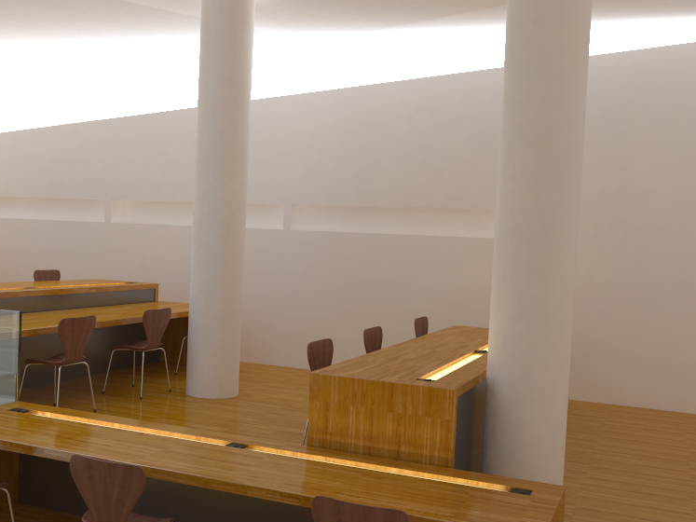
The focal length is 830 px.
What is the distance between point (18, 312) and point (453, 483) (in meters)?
2.82

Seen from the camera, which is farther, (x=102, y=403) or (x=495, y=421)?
(x=102, y=403)

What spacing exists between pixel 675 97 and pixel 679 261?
53.5 inches

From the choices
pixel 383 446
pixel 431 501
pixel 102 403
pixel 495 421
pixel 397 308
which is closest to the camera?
pixel 431 501

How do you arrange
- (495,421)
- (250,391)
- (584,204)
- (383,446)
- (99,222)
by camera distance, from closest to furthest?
1. (383,446)
2. (495,421)
3. (250,391)
4. (584,204)
5. (99,222)

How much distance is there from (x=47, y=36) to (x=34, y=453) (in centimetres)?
590

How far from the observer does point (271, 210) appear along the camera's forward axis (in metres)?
8.59

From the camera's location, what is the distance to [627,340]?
7.18 meters

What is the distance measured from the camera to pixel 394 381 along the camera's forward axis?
4.08 m

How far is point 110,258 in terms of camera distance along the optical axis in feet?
29.7

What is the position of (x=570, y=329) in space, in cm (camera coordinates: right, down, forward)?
(116, 36, 437)

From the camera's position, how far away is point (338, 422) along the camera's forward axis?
4.19m

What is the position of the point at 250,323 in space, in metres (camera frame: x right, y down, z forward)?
(-1.01, 0.65, 8.44)

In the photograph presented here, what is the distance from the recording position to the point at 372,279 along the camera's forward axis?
798 cm

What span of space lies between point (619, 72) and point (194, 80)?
4.27 meters

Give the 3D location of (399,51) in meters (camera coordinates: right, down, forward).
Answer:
(0.49, -2.01, 8.00)

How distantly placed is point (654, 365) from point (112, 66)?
639 cm

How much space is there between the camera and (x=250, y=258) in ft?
27.7

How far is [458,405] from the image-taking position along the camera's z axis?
4.11 m

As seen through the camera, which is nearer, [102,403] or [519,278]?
[519,278]

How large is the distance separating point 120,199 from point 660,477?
6261 millimetres

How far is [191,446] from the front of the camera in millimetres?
4078

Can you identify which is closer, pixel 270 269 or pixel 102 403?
pixel 102 403
